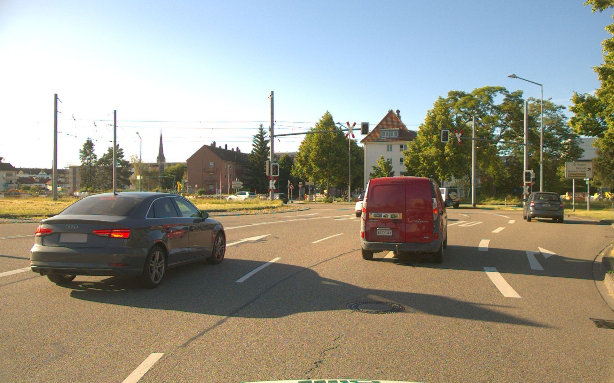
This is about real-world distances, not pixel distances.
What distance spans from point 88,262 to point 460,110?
63.5 meters

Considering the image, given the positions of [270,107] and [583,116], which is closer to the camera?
[583,116]

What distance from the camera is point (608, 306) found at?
7.07 metres

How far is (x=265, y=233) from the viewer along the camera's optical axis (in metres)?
16.6

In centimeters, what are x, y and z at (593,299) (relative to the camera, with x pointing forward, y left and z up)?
(759, -414, -155)

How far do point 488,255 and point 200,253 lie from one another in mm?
6802

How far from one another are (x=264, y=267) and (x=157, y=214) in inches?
94.8

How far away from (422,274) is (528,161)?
6258 centimetres

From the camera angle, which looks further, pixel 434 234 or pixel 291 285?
pixel 434 234

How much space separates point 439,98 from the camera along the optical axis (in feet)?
190

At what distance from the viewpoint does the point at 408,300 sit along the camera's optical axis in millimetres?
7314

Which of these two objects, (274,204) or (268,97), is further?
(268,97)

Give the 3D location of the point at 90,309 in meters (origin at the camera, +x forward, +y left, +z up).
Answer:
(6.55, 2.80, -1.46)

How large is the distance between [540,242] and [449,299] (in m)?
8.99

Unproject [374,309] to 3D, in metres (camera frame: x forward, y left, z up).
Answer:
(6.83, -0.82, -1.53)

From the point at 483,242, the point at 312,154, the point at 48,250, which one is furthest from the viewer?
the point at 312,154

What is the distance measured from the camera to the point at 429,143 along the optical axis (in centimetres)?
5943

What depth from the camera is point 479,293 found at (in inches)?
319

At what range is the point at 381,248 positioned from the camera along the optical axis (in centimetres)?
1037

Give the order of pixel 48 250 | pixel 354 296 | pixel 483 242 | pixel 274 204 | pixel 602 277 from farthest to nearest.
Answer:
pixel 274 204
pixel 483 242
pixel 602 277
pixel 354 296
pixel 48 250

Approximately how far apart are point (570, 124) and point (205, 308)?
30.1 metres

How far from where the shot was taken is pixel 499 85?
205 feet

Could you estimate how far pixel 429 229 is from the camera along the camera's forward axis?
10.1 m
